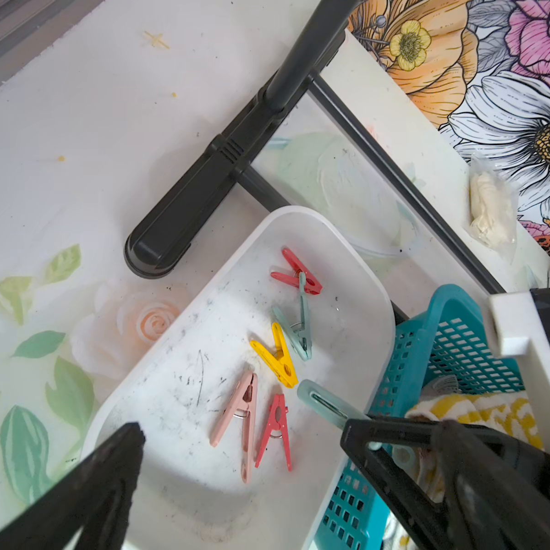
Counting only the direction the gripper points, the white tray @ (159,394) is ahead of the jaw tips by 4.2 inches.
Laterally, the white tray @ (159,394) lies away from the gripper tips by 4.1 inches left.
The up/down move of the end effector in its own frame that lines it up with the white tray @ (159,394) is 4.0 inches down.
